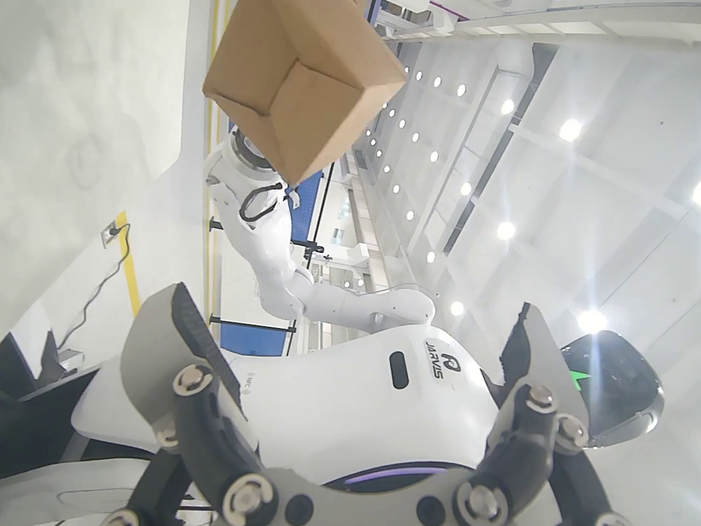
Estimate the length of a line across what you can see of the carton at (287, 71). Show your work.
Real size ~ 11.0 cm
Edge pixels: (234, 122), (359, 4)
Size in the image = sqrt((359 - 234)**2 + (122 - 4)**2) = 172 px
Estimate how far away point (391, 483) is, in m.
0.394
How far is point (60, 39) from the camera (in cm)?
25.8
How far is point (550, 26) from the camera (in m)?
3.802
